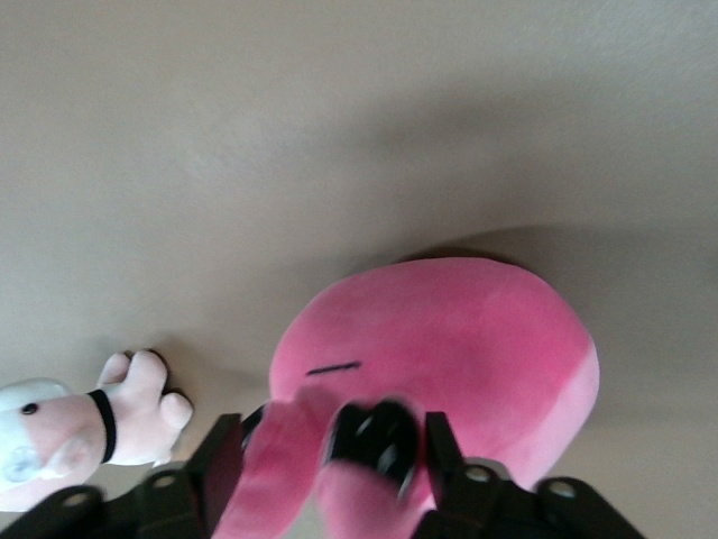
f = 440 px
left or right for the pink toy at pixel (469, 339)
Right
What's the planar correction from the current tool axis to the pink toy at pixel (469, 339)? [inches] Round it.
Right: 2 inches and up: 1 inch
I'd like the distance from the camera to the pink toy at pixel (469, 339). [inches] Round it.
Around 7 inches
